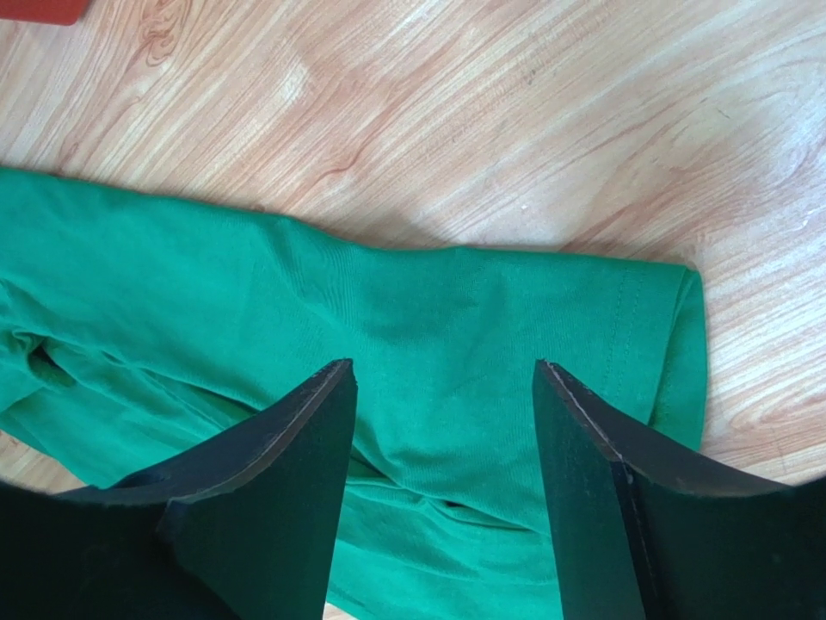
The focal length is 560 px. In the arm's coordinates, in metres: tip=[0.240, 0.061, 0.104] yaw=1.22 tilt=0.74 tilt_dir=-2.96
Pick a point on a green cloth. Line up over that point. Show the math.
Green cloth: pixel (120, 315)
Going straight down, the gripper lands at: (533, 301)
Offset right in the picture ≈ -0.258 m
Offset up in the picture ≈ -0.034 m
Picture right, in the arm's axes = (cos(yaw), sin(yaw)) = (cos(1.22), sin(1.22)) = (0.344, 0.939)
Picture up, in the arm's axes = (-sin(yaw), cos(yaw)) = (-0.939, 0.344)
Move = offset right × picture right + offset up × picture up = -0.258 × (0.344, 0.939) + (-0.034) × (-0.939, 0.344) = (-0.057, -0.254) m
Goal = tip + move = (0.240, 0.061) + (-0.057, -0.254) = (0.183, -0.193) m
Distance to move = √((-0.057)² + (-0.254)²) = 0.260 m
Lined up already (within 0.02 m)? 0.260 ≥ 0.02, so no
